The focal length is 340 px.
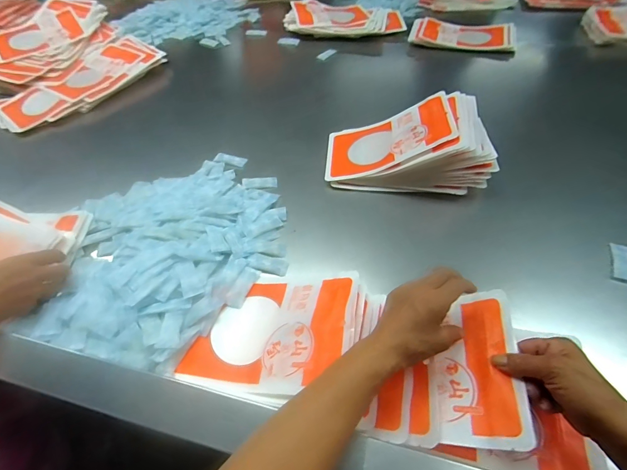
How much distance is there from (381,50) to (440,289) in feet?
3.192

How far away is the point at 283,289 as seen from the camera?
1.619 ft

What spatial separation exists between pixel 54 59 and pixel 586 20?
152.0 cm

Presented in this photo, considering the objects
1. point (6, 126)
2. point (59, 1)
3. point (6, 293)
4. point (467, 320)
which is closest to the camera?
point (467, 320)

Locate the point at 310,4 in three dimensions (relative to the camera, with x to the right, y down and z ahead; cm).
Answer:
(-1.0, -75.6, 111.5)

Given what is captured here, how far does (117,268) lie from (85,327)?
92mm

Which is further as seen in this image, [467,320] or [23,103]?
[23,103]

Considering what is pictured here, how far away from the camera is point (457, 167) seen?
1.851 ft

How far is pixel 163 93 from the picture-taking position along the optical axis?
97.9 cm

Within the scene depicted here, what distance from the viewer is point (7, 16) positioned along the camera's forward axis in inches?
51.40

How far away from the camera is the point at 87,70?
0.953 meters

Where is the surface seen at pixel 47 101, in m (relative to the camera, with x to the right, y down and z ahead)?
(-0.689, -0.345, 0.881)

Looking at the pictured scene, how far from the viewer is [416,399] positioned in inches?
13.83

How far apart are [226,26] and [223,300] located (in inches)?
41.35

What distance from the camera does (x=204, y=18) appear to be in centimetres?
119.3

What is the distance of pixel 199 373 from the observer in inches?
16.88

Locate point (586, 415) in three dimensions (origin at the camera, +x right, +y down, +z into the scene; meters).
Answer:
(0.240, 0.159, 0.293)

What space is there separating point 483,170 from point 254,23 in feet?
3.303

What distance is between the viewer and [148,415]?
0.354 metres

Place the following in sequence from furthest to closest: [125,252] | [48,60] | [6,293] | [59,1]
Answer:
[59,1] > [48,60] > [125,252] > [6,293]

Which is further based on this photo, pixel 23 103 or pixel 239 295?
pixel 23 103

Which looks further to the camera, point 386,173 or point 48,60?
point 48,60

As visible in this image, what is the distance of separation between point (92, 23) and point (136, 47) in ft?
0.677
